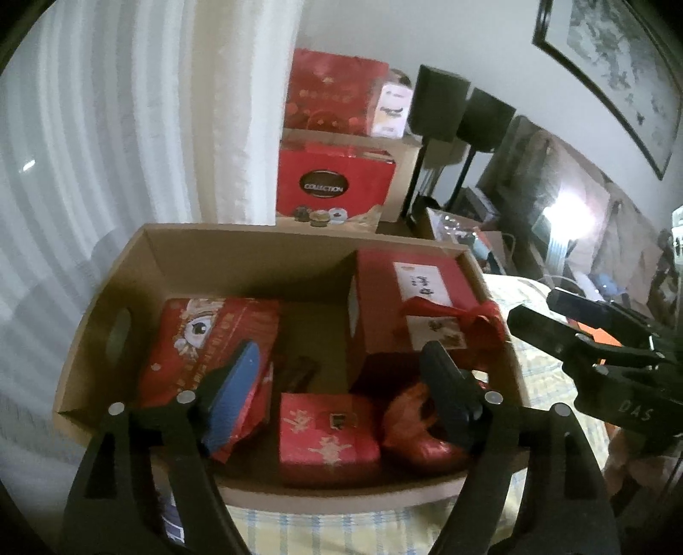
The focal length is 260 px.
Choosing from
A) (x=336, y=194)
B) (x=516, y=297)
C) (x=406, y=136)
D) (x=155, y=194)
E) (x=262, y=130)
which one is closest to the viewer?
(x=155, y=194)

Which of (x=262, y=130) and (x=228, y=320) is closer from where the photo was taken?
(x=228, y=320)

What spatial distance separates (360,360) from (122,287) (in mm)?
251

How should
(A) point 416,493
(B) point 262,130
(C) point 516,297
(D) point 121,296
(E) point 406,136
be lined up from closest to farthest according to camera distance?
(A) point 416,493 < (D) point 121,296 < (B) point 262,130 < (C) point 516,297 < (E) point 406,136

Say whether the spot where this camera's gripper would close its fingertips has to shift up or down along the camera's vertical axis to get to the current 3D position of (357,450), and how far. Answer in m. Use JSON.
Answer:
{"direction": "down", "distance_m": 0.095}

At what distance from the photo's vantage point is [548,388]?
0.929 feet

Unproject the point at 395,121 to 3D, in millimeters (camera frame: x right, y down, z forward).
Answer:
(154, -423, 626)

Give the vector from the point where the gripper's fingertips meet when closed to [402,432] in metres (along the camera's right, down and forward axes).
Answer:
(0.045, 0.077, 0.028)

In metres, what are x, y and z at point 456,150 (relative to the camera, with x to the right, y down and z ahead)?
(0.516, -0.551, 0.984)

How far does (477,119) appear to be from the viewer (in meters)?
0.74

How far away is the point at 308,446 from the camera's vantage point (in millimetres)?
161

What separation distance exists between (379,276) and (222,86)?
0.25 m

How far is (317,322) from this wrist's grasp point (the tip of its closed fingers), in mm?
187

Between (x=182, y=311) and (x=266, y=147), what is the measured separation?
11.71 inches

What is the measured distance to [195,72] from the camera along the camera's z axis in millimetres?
172

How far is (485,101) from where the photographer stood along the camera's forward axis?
26.85 inches

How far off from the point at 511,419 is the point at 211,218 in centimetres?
37.5

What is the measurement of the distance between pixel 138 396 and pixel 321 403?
201 mm

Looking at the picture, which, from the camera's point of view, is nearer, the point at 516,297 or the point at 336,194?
the point at 516,297

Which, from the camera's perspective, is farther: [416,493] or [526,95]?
[526,95]

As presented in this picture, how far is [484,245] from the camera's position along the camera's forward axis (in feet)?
2.50

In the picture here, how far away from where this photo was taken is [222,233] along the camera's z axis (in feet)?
0.82

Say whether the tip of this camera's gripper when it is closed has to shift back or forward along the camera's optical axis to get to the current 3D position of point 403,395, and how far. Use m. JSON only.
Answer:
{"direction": "forward", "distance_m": 0.049}

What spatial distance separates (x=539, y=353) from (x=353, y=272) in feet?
1.13

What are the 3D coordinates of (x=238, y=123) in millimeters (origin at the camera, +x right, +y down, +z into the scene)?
(-111, -167, 240)

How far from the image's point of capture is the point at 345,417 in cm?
18.1

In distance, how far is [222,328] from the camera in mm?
255
